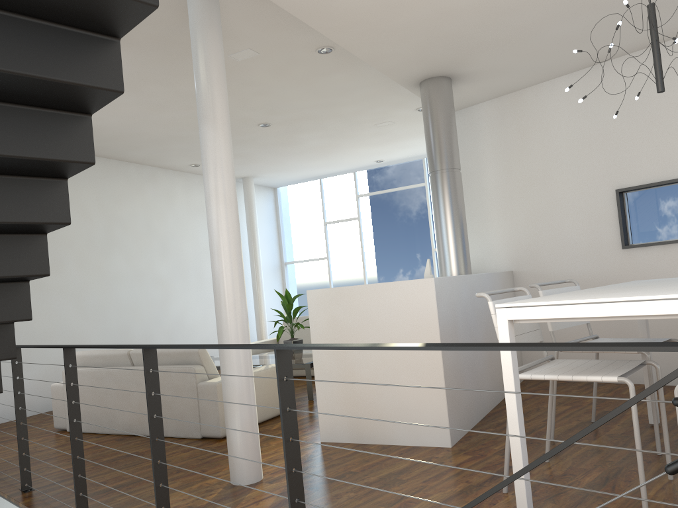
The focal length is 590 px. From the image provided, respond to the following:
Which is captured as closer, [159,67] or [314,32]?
[314,32]

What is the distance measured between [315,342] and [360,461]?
72cm

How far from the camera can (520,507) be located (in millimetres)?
1965

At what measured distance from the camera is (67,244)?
5.54 metres

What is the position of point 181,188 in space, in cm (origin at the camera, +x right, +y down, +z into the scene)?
(-187, -96, 695)

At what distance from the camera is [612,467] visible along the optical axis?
2.39 metres

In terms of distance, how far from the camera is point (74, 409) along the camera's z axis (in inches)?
94.8

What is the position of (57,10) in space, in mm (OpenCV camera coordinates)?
(-764, -702, 1593)

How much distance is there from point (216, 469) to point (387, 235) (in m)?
5.32

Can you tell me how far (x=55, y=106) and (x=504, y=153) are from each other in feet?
11.5

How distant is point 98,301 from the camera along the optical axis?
228 inches

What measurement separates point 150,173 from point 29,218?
4729mm

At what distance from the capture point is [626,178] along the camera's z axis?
3940 mm

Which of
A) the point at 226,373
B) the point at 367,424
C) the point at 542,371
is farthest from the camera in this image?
the point at 367,424

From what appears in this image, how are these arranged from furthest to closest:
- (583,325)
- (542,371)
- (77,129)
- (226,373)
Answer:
(583,325), (226,373), (542,371), (77,129)

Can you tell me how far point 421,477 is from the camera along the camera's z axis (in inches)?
98.5

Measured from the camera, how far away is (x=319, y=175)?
26.4 ft

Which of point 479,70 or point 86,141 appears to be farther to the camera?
point 479,70

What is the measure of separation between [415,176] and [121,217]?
3.68 meters

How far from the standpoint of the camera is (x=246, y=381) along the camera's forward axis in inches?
105

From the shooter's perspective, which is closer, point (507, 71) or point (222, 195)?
point (222, 195)

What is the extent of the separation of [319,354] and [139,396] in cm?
138

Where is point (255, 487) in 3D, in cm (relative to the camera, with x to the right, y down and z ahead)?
(-37, 96, 258)
